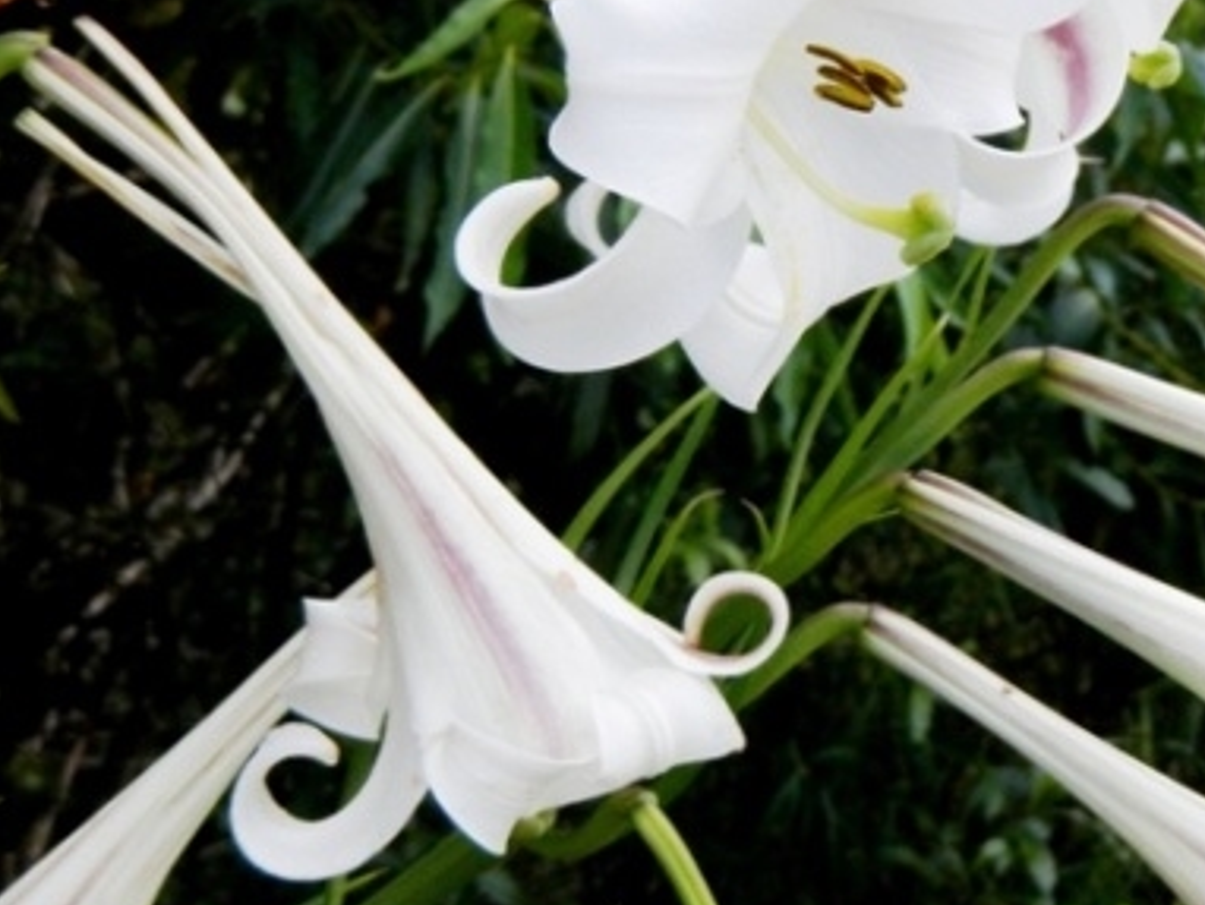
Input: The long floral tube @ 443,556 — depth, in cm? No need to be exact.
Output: Close to 63 centimetres.
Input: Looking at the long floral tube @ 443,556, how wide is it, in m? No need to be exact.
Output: I'd say 0.06 metres.
